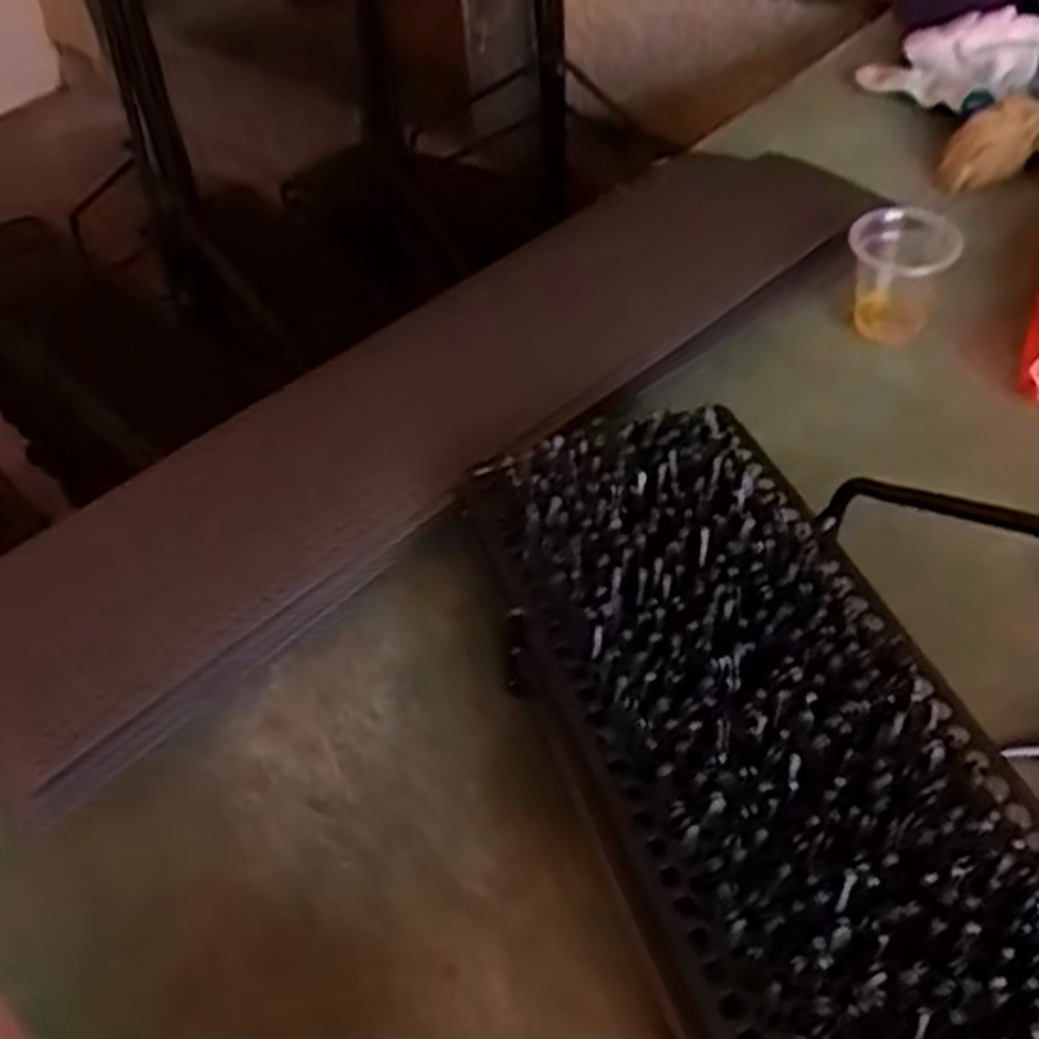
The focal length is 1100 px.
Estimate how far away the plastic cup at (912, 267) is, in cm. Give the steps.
Edge pixels: (899, 205), (899, 344)
Real span ≈ 8.7 cm
Span in the image = 344 - 205 = 139 px
Distance = focal length · real span / span in the image = 1100 · 8.7 / 139 = 68.8 cm
